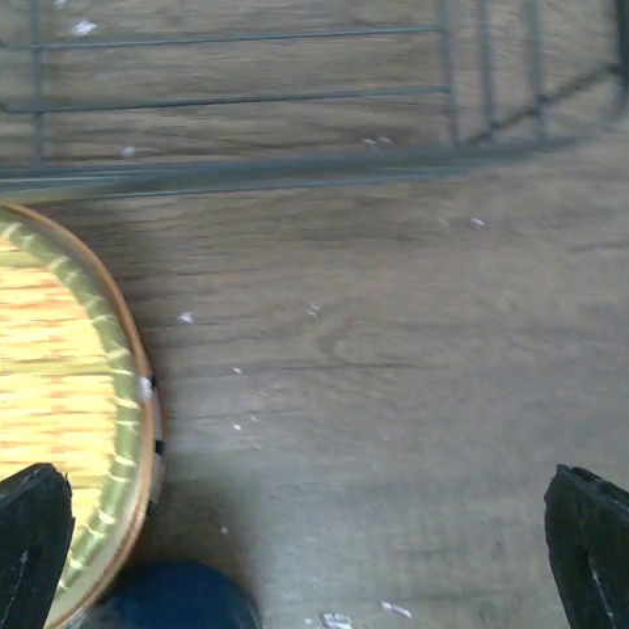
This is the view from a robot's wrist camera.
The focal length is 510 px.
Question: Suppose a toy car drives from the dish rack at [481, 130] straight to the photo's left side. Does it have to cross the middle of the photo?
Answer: yes

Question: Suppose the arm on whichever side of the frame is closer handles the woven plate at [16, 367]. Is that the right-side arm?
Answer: no

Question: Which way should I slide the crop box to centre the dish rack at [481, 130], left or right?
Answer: right

